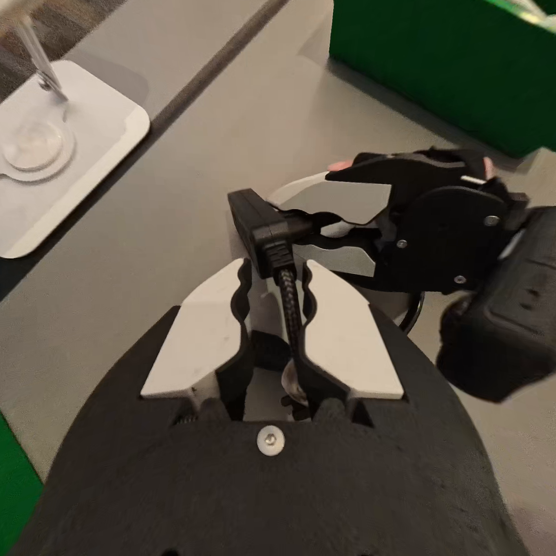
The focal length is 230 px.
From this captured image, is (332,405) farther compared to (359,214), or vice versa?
(359,214)

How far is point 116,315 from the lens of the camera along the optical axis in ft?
0.78

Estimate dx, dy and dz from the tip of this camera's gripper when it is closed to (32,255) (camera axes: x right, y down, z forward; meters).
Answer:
(-0.262, -0.015, 0.106)

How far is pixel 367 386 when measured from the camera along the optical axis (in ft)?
0.21

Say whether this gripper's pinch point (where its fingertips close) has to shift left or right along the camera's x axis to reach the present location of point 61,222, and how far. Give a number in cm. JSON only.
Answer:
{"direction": "left", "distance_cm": 23.8}

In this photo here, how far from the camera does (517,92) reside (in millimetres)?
220

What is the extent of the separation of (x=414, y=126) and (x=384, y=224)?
0.20 meters

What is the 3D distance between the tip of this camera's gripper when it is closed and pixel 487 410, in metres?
0.25

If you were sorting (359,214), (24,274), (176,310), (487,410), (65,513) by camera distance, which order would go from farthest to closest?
(24,274) → (487,410) → (359,214) → (176,310) → (65,513)

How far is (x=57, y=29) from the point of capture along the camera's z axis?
1.31 m

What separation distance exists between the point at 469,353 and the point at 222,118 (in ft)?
1.08

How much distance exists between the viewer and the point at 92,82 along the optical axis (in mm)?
289

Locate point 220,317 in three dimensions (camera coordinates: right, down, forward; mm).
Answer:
(-22, 15, 87)

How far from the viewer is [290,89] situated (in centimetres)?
29.2

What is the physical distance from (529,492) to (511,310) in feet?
0.88

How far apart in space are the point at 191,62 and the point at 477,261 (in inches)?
15.25

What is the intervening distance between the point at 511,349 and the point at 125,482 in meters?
0.10

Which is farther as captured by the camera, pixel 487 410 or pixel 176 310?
pixel 487 410

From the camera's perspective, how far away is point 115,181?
26.8cm

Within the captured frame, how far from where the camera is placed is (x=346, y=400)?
0.06 meters

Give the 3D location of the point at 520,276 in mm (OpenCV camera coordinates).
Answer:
(90, -1, 87)

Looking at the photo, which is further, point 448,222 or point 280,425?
point 448,222

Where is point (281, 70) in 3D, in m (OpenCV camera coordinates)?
(0.004, -0.265, 0.298)

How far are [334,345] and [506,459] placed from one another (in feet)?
0.90

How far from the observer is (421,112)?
11.27 inches

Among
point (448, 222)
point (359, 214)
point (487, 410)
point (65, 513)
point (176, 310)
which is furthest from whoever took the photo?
point (487, 410)

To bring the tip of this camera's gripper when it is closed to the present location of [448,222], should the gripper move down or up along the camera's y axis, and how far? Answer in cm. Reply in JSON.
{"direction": "up", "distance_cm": 2.2}
